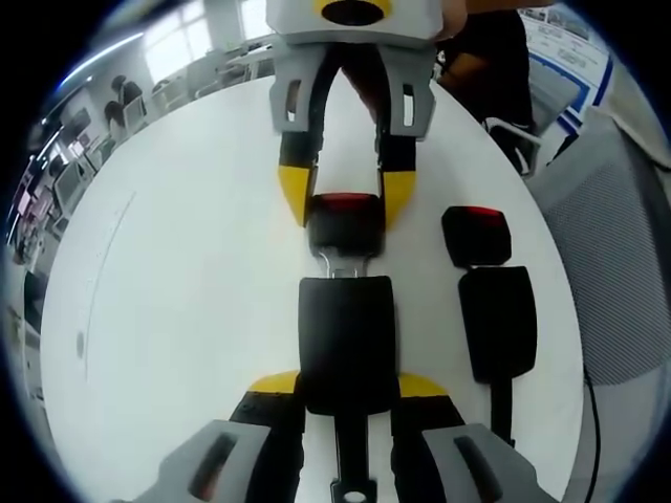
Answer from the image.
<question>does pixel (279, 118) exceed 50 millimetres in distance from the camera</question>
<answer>Yes.</answer>
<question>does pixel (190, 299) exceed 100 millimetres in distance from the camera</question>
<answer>Yes.</answer>
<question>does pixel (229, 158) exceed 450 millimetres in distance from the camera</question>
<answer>No.</answer>
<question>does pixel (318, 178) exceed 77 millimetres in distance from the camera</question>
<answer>Yes.</answer>
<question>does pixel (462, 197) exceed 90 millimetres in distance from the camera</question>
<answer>Yes.</answer>
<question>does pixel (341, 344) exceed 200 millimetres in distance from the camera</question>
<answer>No.</answer>
